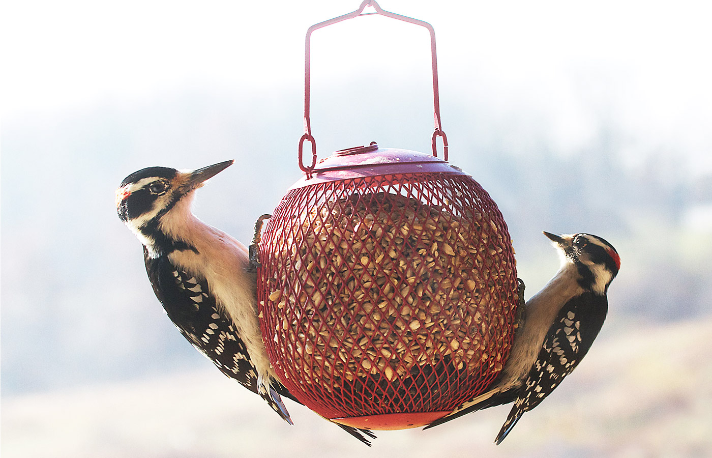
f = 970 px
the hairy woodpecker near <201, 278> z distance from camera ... 0.573 m
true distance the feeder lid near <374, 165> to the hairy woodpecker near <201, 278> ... 0.131 m
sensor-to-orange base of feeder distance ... 0.529 m
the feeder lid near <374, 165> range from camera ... 0.516 m
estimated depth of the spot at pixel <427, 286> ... 0.497 m
